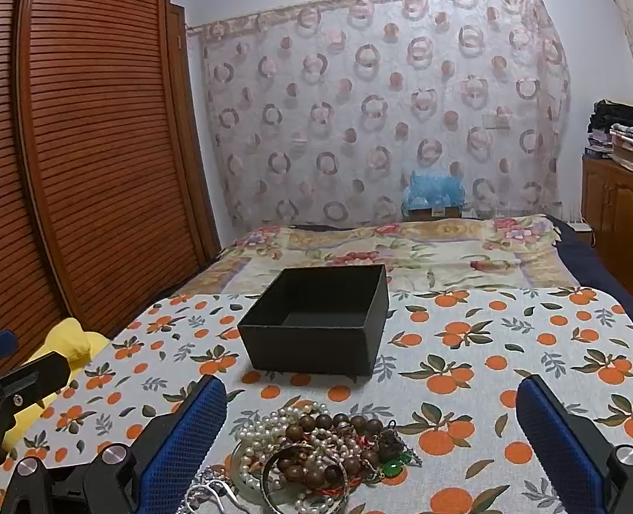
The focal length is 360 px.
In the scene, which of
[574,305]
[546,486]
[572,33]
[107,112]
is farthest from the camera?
[572,33]

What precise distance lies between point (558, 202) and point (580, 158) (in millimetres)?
336

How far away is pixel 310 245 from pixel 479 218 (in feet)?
3.689

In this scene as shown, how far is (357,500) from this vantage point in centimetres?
20.1

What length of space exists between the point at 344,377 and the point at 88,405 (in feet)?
1.024

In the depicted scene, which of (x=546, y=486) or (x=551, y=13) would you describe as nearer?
(x=546, y=486)

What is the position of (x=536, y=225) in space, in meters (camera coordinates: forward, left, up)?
(1.259, -0.887, 0.142)

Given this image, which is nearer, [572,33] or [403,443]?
[403,443]

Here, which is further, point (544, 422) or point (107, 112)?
point (107, 112)

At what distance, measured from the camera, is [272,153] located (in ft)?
7.456

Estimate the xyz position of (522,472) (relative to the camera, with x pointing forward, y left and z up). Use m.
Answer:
(0.182, -0.136, -0.148)

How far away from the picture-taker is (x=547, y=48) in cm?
152.4

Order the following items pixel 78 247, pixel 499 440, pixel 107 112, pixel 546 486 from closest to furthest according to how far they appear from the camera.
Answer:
pixel 546 486, pixel 499 440, pixel 78 247, pixel 107 112

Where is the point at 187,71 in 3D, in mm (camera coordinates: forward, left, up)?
(2106, 919, 1258)

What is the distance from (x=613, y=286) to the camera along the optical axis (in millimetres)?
792

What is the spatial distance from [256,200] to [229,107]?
2.230ft

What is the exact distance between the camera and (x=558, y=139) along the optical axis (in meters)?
1.704

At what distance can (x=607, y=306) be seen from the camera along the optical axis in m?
0.313

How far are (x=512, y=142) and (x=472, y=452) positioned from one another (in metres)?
2.080

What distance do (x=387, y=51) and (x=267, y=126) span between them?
0.884 metres

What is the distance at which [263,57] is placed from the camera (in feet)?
6.706

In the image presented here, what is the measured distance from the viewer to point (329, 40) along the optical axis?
191.3 cm

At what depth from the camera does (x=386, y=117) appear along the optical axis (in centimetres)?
201.4
